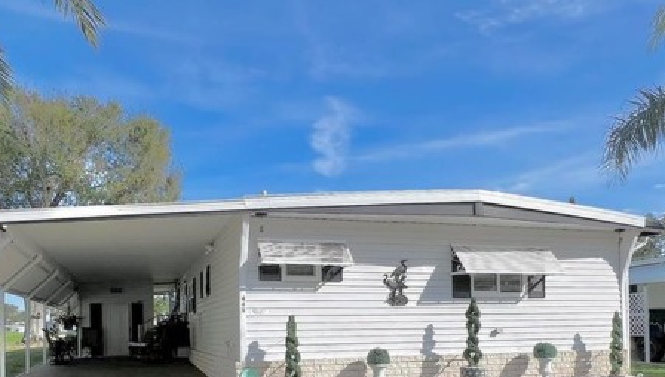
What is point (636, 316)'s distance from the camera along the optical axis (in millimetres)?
19722

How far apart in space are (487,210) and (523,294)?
2109 millimetres

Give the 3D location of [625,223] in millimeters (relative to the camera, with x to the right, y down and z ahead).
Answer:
(5357, 682, 13037)

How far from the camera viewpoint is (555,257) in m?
12.9

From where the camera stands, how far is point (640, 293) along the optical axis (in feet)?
67.0

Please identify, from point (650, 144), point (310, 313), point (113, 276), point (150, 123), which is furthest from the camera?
point (150, 123)

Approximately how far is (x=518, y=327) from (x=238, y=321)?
17.0 ft

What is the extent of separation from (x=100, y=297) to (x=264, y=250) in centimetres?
1451

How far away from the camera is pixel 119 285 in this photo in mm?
22462

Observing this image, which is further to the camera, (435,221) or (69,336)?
(69,336)

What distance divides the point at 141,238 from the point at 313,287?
345 centimetres

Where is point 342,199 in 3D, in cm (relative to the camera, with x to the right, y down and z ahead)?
(13, 19, 1067)

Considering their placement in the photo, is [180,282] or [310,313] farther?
[180,282]

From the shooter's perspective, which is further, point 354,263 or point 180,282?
point 180,282

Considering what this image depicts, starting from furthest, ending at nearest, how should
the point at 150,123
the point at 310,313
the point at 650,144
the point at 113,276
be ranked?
the point at 150,123 > the point at 113,276 > the point at 650,144 > the point at 310,313

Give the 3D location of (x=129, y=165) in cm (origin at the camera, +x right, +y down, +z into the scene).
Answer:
(-805, -91, 2581)

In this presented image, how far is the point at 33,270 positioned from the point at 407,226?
24.9ft

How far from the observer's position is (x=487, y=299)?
12.2m

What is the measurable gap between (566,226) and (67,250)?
9.47 meters

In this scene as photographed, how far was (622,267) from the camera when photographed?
13605 millimetres

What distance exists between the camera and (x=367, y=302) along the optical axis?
11.2m

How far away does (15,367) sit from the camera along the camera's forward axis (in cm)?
1726

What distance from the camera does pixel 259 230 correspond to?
34.7 feet
